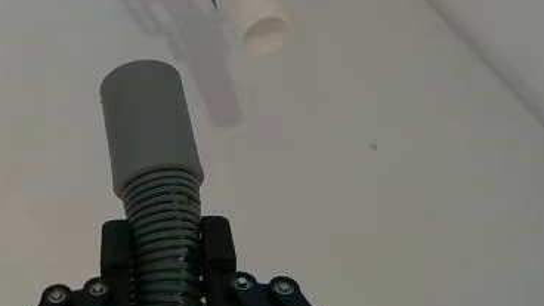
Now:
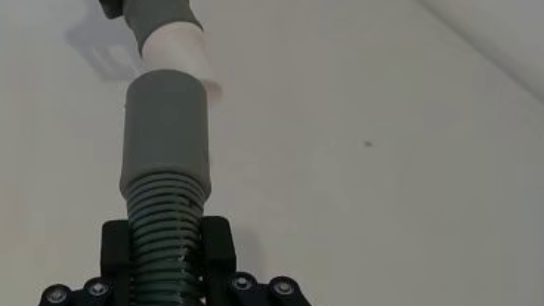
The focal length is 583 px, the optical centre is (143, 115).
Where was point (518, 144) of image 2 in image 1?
[524, 167]
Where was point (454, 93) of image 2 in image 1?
[468, 110]
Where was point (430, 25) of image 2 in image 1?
[453, 40]
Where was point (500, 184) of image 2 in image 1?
[502, 203]
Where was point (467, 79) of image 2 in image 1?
[483, 97]
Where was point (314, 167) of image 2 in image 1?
[323, 161]
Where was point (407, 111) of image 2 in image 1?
[420, 120]
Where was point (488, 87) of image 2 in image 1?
[502, 109]
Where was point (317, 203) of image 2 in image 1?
[322, 196]
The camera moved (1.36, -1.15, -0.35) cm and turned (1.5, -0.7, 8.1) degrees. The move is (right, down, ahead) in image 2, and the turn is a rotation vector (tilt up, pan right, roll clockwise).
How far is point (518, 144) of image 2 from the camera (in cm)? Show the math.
In image 1: (524, 167)
Lens distortion: too large to triangulate
Depth ≈ 41.4 cm
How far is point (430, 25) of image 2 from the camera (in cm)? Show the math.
In image 1: (453, 40)
Lens distortion: small
With the camera's turn undone = (453, 40) rotated by (-1.5, 0.7, -8.1) degrees = (448, 12)
Disparity in x = 448 - 430 = 18 px
Pixels from centre = 448 - 143 = 305 px
Depth = (focal length * move right - pixels from centre * move ahead) / disparity = (583 * 1.36 - 305 * (-0.35)) / 18 = (792.88 - (-106.75)) / 18 = 899.63 / 18 = 50.0 cm
